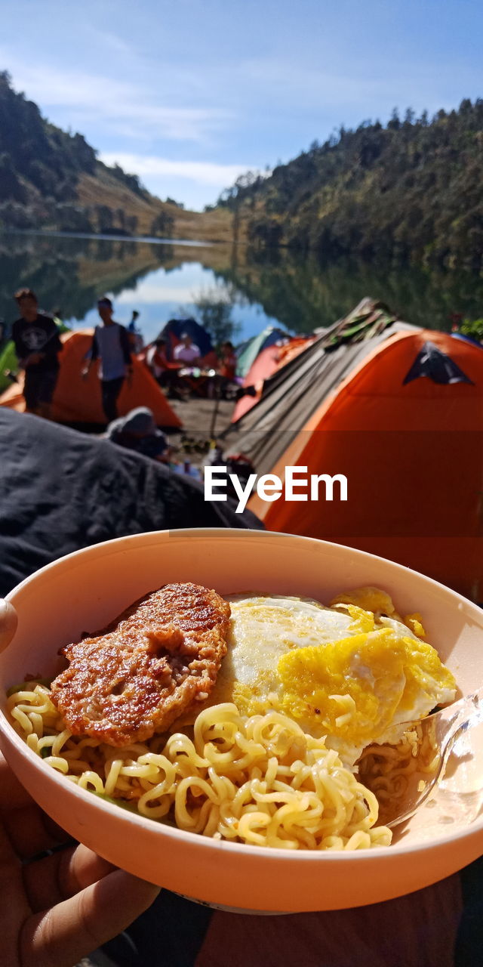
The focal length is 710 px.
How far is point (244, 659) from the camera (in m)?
0.28
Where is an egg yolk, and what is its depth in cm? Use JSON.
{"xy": [361, 681], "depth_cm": 27.8}
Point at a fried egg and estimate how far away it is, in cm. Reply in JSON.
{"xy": [331, 665], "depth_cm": 27.9}
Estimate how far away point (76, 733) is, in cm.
26.1
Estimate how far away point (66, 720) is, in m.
0.26
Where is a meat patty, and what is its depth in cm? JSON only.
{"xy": [144, 665], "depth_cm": 27.1}
